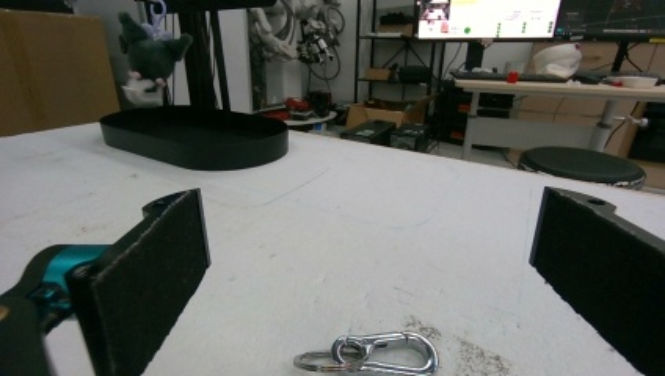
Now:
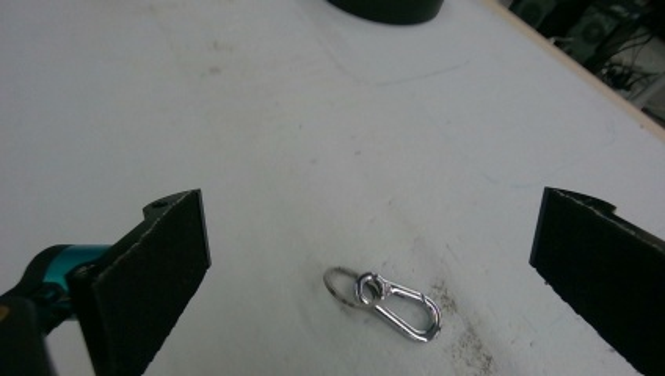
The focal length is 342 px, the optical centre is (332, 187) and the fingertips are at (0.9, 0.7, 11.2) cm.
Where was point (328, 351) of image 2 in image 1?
out of view
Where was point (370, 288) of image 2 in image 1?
[349, 354]
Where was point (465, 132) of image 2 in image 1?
[355, 208]
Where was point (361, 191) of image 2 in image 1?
[292, 282]
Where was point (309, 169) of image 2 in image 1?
[231, 287]
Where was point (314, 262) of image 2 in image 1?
[276, 364]
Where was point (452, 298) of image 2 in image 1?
[429, 326]
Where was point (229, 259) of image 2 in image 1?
out of view
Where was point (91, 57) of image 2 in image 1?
out of view
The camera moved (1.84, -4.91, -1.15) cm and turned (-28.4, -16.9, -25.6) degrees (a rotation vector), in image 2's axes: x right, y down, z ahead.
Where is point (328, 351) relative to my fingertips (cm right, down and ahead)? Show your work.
Match in image 1: out of view, so can't triangulate
Depth ≈ 16.1 cm
Right of the camera = (x - centre x) * depth / focal length = (328 - 332) * 16.1 / 342 = -0.2 cm
Down from the camera = (y - centre y) * depth / focal length = (351 - 187) * 16.1 / 342 = 7.7 cm
Offset = (right, down, depth) - fingertips = (-0.2, 7.7, 16.1) - (0.9, 0.7, 11.2) = (-1.1, 7.0, 4.9) cm
Between the fingers? no
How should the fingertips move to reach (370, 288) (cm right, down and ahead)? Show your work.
Match in image 1: (349, 354)
Lens distortion: small
Without the rotation = (349, 354) rotated by (28.4, 16.9, 25.6) degrees = (412, 193)
Parallax in y = 193 - 288 = -95 px
Pixels from centre = 193 - 187 = 6 px
Depth = (focal length * move down - pixels from centre * move ahead) / parallax = (342 * (-4.91) - 6 * (-1.15)) / (-95) = (-1679.22 - (-6.9)) / (-95) = -1672.32 / (-95) = 17.6 cm
Right of the camera = (x - centre x) * depth / focal length = (370 - 332) * 17.6 / 342 = 2.0 cm
Down from the camera = (y - centre y) * depth / focal length = (288 - 187) * 17.6 / 342 = 5.2 cm
Offset = (right, down, depth) - fingertips = (2.0, 5.2, 17.6) - (0.9, 0.7, 11.2) = (1.1, 4.5, 6.4) cm
Between the fingers? no
